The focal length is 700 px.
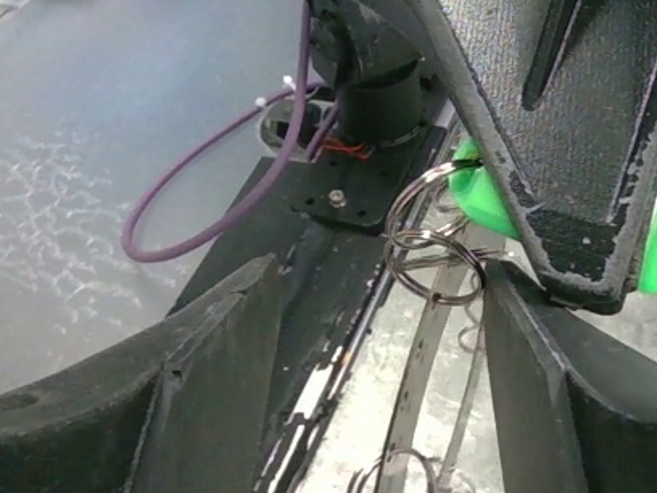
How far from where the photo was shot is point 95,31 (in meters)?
0.712

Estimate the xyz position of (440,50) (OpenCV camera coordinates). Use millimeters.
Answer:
(21, -36, 126)

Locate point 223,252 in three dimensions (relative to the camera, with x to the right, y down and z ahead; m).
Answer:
(-0.071, 0.003, 0.492)

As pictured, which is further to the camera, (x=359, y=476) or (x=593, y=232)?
(x=359, y=476)

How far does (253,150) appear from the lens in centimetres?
55.6

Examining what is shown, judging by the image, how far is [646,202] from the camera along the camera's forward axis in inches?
4.28

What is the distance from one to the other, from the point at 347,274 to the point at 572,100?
13.79 inches

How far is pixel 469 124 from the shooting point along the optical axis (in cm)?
12.2

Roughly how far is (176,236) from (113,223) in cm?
5.3

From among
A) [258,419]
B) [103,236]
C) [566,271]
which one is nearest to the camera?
[566,271]

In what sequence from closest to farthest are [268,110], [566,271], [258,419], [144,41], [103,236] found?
[566,271] → [258,419] → [103,236] → [268,110] → [144,41]

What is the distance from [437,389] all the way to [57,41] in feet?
1.761

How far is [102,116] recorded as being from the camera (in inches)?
24.31

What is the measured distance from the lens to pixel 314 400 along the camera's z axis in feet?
1.359

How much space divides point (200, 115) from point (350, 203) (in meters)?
0.180

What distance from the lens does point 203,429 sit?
0.096 m

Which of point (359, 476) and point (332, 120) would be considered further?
point (332, 120)

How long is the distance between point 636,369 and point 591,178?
4.2 cm

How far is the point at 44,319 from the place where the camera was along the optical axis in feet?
1.589

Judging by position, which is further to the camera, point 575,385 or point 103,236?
point 103,236

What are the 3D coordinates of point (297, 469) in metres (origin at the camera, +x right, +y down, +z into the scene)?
(-0.015, 0.119, 0.391)

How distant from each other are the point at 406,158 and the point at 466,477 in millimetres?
230

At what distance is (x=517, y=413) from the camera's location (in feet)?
0.325
